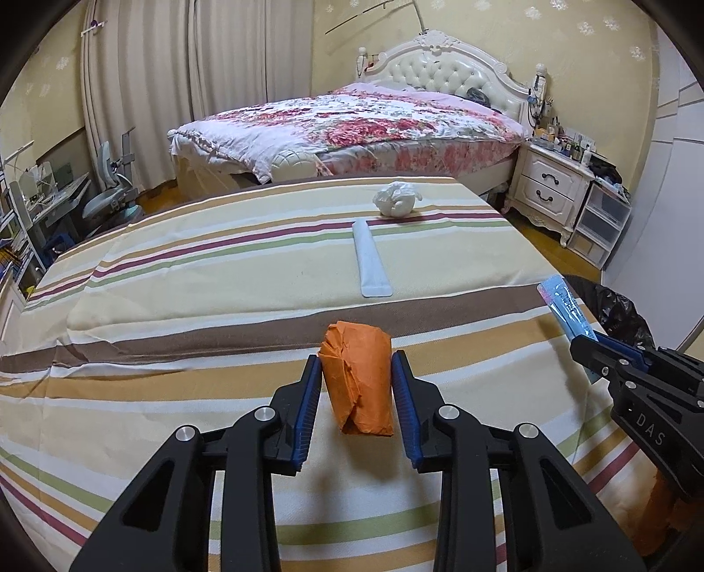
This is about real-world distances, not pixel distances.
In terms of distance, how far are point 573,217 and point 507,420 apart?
5.944 ft

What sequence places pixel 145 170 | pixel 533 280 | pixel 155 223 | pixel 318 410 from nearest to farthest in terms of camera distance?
pixel 318 410 < pixel 533 280 < pixel 155 223 < pixel 145 170

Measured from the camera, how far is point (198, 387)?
145mm

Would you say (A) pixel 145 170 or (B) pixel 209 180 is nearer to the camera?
(B) pixel 209 180

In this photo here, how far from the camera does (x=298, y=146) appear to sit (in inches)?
20.06

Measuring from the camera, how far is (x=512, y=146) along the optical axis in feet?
3.943

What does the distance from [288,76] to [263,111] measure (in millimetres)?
1879

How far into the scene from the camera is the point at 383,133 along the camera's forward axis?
648 millimetres

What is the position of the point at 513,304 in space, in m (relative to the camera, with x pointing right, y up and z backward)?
(0.130, -0.007, -0.196)

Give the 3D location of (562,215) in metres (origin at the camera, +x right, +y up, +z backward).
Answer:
(1.331, 0.517, -1.300)

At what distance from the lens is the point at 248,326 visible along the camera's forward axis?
7.10 inches

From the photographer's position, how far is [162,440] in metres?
0.115

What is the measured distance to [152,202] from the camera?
1885 mm

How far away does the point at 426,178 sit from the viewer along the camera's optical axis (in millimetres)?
380

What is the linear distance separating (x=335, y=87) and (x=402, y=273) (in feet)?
10.877

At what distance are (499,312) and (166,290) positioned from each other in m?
0.288

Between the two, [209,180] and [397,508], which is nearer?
[397,508]
